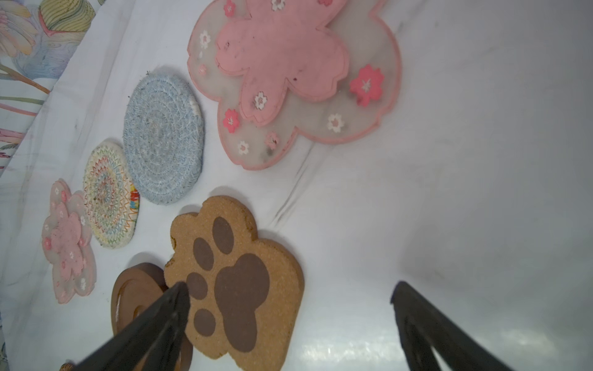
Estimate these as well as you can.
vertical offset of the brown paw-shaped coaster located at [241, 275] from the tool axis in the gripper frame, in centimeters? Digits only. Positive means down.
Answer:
+3.4
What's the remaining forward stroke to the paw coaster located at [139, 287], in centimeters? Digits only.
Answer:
6.7
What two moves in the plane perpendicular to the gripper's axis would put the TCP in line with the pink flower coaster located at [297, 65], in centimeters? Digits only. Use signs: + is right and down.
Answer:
(+0.7, -8.7)
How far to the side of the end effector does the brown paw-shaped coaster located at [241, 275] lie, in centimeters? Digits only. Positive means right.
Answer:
-3.0
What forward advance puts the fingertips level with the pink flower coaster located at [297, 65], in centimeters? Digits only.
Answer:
7.7
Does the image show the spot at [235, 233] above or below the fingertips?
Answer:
Above.
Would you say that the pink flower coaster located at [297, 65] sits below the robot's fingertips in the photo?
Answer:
No.
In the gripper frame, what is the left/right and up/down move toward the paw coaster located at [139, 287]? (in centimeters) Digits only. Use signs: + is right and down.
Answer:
(-13.6, +8.5)
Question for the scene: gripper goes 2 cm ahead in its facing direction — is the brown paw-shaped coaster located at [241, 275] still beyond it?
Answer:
Yes.
